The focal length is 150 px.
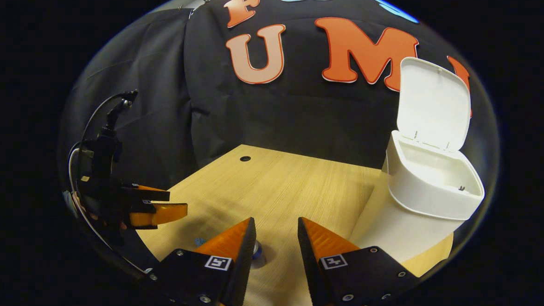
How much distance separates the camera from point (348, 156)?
581 mm

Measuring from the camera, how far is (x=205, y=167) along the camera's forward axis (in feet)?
2.190

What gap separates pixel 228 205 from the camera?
1.412 feet

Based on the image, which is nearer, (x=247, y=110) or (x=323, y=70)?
(x=323, y=70)

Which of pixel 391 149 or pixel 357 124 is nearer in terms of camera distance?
pixel 391 149

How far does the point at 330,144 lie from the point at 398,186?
0.491m

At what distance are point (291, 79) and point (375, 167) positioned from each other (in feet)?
1.760

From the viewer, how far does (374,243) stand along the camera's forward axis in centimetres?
16.3

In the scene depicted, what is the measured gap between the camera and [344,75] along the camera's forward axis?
38.0 centimetres

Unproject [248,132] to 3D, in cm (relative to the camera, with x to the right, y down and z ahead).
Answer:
(-13.1, -12.9, 82.4)

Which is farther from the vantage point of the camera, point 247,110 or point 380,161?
point 247,110

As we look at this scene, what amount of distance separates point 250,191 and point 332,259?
1.501ft

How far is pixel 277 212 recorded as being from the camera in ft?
1.311

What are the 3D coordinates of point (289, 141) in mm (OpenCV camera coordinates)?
(85, -63, 713)

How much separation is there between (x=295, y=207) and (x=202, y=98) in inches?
28.65

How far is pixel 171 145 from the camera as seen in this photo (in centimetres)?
63.0

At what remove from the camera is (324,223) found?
34.0 cm

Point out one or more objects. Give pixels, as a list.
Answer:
- cable (89,121)
- can (256,253)
